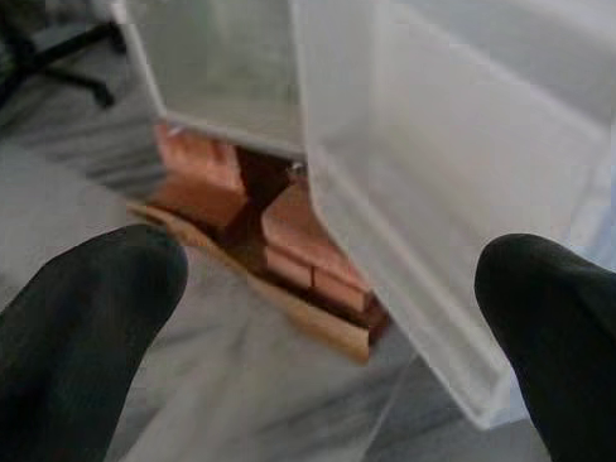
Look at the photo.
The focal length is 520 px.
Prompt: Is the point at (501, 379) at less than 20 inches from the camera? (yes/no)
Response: yes

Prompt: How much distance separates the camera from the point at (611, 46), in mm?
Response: ~304 millimeters

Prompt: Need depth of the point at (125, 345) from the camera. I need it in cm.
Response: ~8.0 centimeters

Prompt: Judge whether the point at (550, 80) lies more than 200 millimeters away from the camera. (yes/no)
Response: yes

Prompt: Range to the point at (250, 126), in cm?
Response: ~87.9 centimeters

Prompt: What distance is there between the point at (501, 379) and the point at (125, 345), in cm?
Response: ~40.1 centimeters

